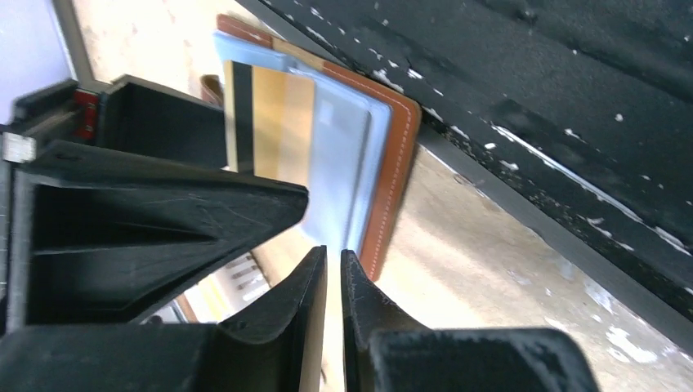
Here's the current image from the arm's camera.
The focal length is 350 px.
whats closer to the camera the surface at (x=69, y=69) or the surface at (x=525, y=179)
the surface at (x=525, y=179)
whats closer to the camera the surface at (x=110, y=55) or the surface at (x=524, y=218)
the surface at (x=524, y=218)
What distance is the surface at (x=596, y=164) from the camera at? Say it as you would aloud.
ten centimetres
